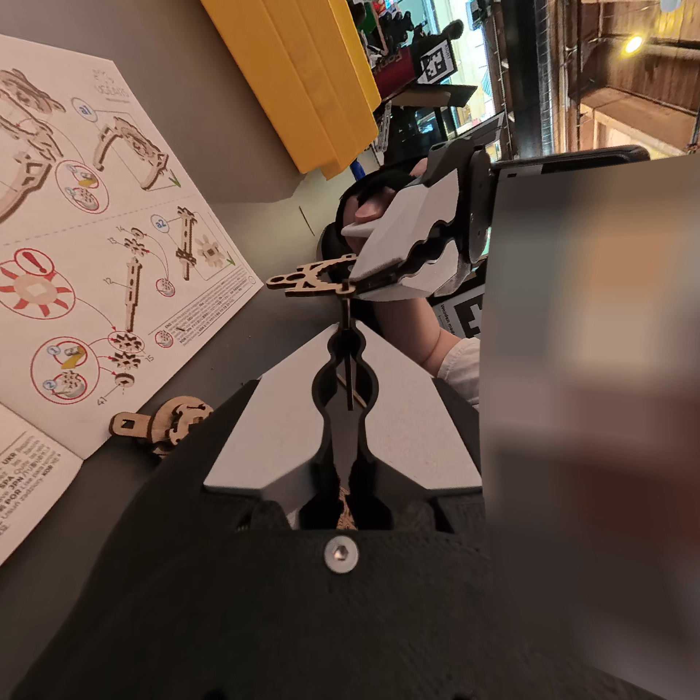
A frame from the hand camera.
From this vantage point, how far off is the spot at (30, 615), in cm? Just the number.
9

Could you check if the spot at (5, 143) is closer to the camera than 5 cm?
No.

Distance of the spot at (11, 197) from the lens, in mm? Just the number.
107

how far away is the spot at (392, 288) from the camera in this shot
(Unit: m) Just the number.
0.14

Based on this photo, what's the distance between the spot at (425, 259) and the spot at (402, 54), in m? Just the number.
0.74

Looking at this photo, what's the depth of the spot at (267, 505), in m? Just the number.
0.06

